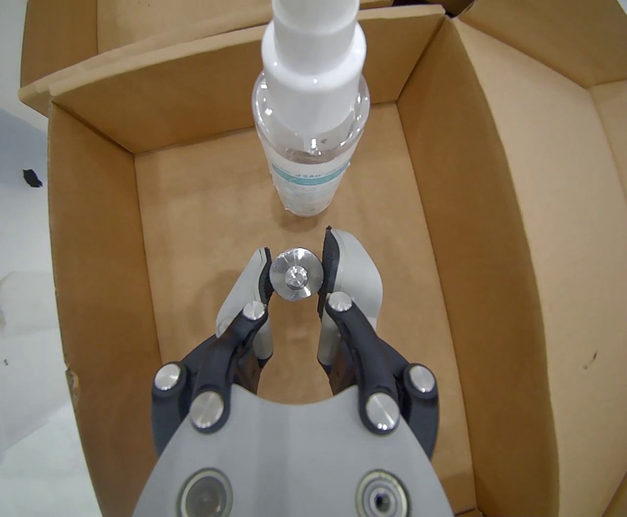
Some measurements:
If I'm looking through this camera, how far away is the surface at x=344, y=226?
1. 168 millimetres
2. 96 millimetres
1
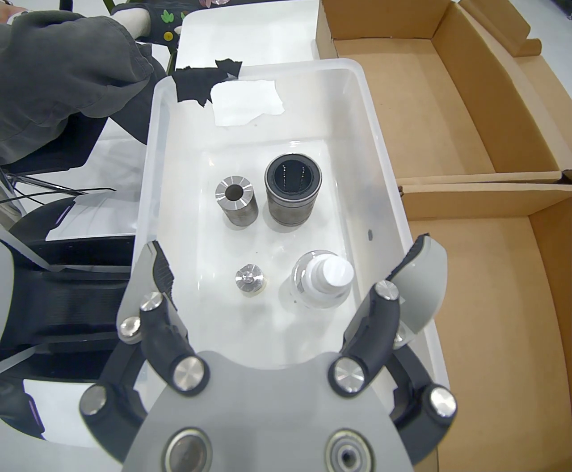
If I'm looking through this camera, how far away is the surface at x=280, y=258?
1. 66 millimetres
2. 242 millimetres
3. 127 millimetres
2
